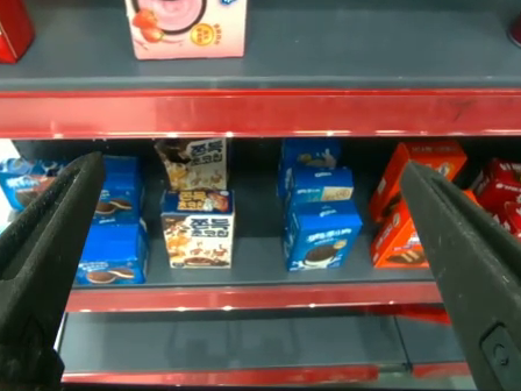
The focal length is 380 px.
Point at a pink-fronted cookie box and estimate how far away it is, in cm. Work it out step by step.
Location: (187, 11)
Opposite edges: (128, 18), (245, 18)
Size in the image = 245 - 128 = 117 px
True size: about 9.4 cm
Depth = focal length * true size / size in the image = 380 * 9.4 / 117 = 30.5 cm
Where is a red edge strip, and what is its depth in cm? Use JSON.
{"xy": [357, 372], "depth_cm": 97.5}
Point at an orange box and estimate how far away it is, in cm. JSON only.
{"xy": [440, 155], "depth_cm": 59.7}
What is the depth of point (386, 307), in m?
1.021
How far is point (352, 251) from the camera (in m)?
0.689
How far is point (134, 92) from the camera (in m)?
0.297
